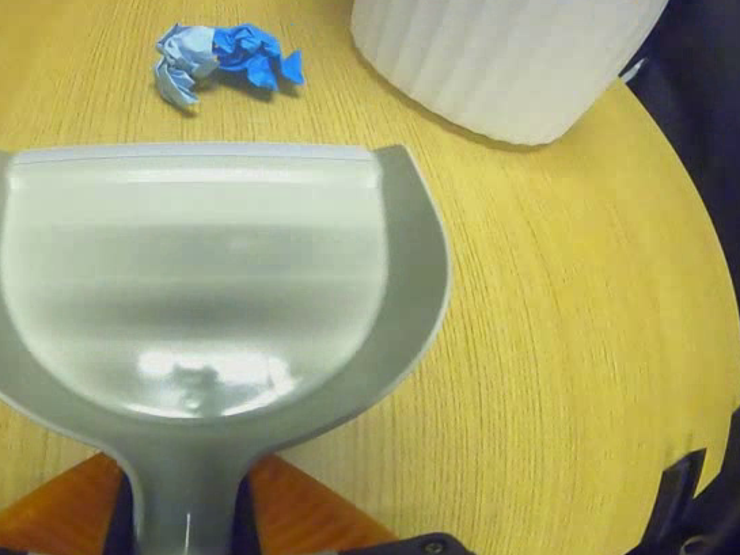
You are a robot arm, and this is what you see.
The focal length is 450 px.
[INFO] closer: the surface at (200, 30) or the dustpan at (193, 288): The dustpan at (193, 288)
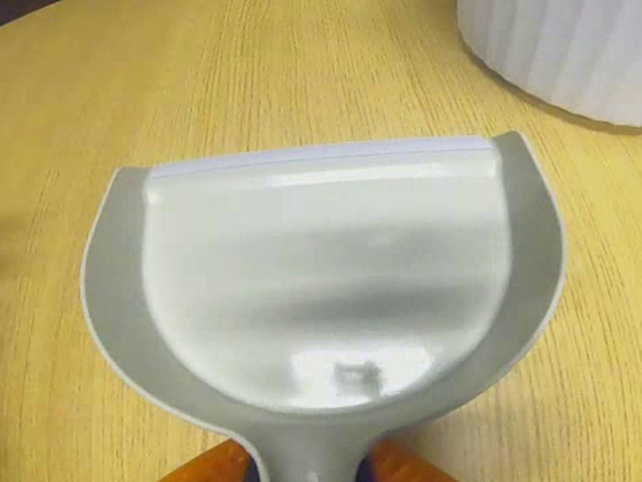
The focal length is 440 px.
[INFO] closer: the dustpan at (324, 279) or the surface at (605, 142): The dustpan at (324, 279)
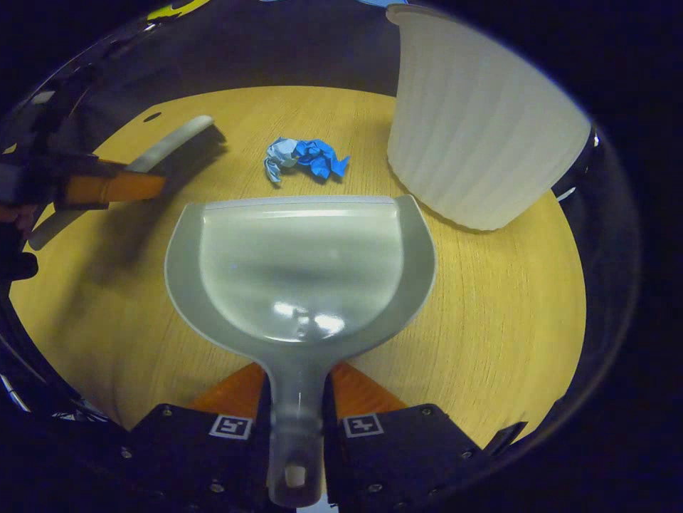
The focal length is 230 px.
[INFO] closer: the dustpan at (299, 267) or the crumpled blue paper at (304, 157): The dustpan
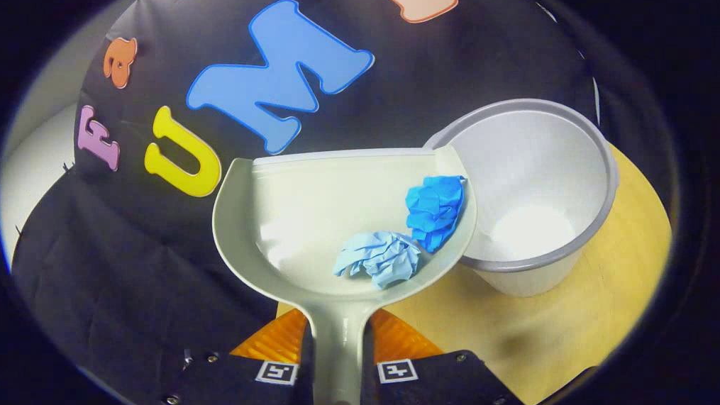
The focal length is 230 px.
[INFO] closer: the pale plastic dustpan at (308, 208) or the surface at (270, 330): The surface at (270, 330)
